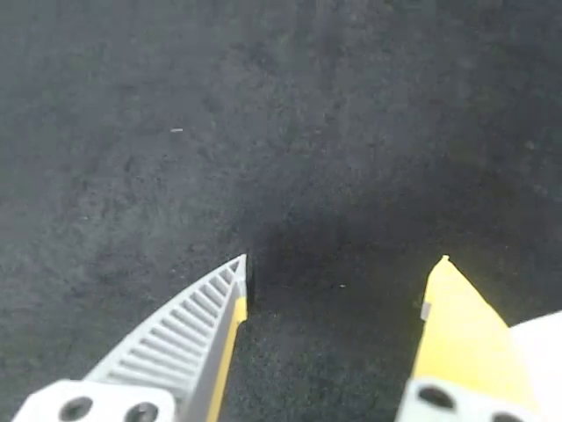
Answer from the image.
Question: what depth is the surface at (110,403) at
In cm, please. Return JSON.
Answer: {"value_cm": 7.0}

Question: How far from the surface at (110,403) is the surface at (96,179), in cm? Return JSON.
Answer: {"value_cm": 7.7}

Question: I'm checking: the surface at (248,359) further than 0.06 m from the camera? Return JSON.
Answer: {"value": true}

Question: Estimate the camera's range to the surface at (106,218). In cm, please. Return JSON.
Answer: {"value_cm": 12.9}

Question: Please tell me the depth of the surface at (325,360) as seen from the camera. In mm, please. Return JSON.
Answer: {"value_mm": 140}

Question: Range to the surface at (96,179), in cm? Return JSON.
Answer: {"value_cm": 12.7}

